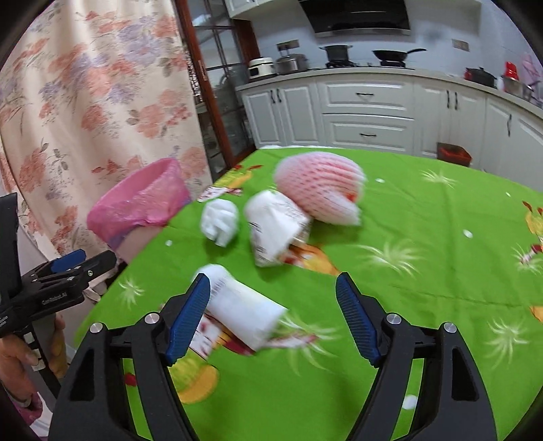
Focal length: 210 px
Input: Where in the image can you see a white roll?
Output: (244, 315)
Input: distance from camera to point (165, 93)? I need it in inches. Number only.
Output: 20.5
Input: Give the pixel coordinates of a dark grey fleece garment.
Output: Not in the image.
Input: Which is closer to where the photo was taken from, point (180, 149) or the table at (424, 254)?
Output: table at (424, 254)
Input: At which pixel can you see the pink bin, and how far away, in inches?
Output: (139, 203), 11.6 inches
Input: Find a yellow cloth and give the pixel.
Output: Not in this picture.
